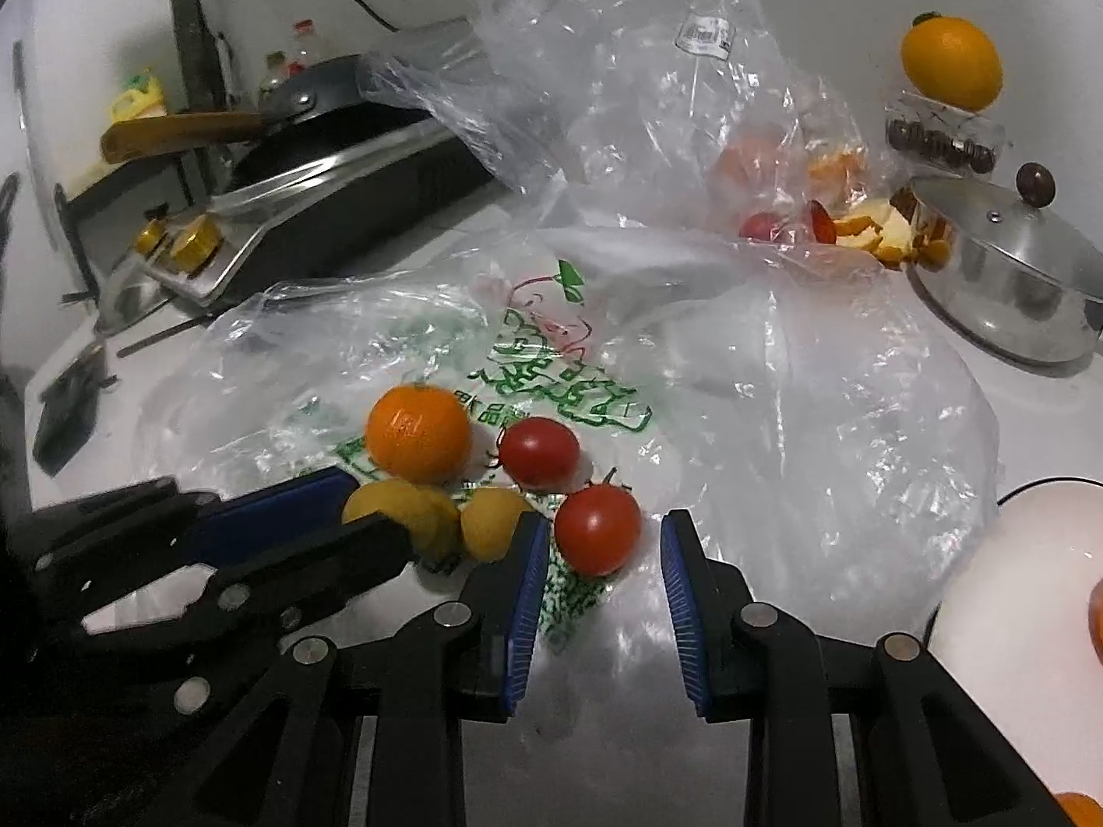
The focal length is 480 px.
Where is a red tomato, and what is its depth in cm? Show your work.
Pixel: (539, 452)
Edge pixels: (498, 451), (578, 455)
Apparent span = sqrt((578 - 498)^2 + (455 - 451)^2) = 80 px
True span: about 2.8 cm
Depth = focal length * true span / apparent span = 480 * 2.8 / 80 = 16.8 cm
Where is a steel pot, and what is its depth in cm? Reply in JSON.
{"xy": [1006, 269], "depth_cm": 17.9}
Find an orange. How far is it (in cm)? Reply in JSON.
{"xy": [417, 434], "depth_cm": 15.5}
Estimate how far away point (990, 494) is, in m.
0.09
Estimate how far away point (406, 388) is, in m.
0.17
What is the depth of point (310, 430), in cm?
19.7
